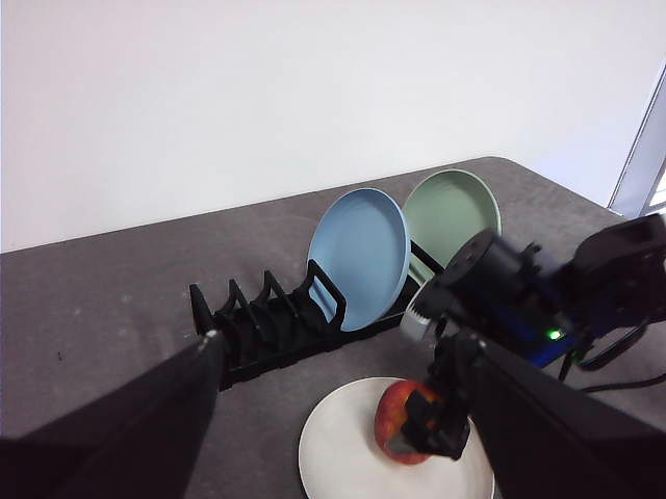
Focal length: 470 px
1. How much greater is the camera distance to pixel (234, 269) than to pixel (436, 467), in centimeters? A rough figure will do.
27 centimetres
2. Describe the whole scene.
A dark grey tabletop stands in front of a plain white wall, with a black rack holding a light blue plate and a pale green plate. In front of the rack, a red, round, apple-like object rests on a white plate. A black robotic arm with a small green light reaches in from the right, and the dark, blurry fingers of the camera's own gripper show at the bottom.
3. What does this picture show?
A black robot gripper is at a red, apple-like object on a white plate, with a black dish rack holding a blue plate and a green plate behind it.
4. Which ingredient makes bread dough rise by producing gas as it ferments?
Yeast makes bread dough rise.
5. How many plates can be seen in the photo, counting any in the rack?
There are three plates.
